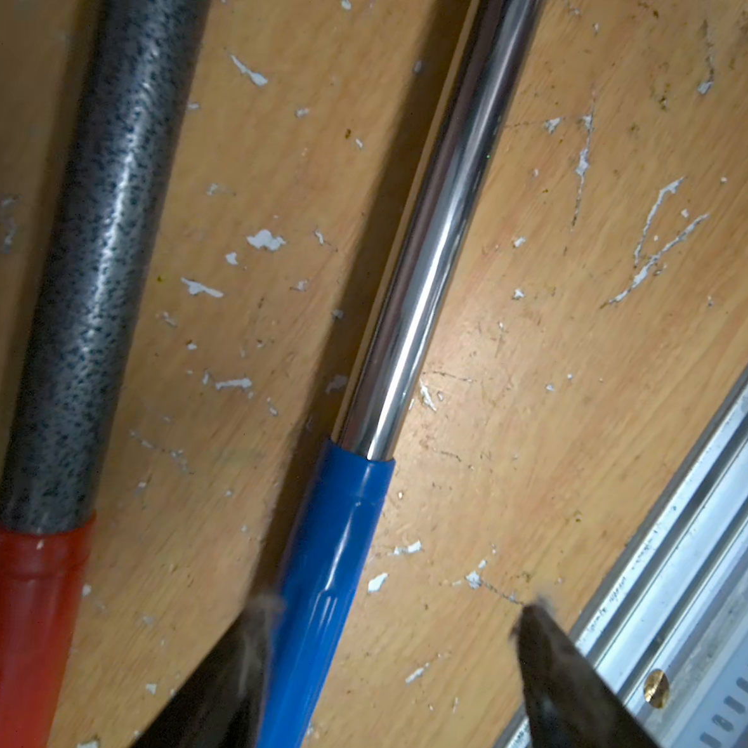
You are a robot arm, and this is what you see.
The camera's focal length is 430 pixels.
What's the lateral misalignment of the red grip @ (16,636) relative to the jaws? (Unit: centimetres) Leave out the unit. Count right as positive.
-9.7
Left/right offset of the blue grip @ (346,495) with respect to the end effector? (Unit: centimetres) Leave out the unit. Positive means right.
-1.1
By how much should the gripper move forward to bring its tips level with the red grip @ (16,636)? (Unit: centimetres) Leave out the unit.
1.1
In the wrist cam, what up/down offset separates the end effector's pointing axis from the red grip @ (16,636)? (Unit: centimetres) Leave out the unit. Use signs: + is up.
-1.9
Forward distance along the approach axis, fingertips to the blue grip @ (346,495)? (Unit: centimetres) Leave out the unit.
4.5
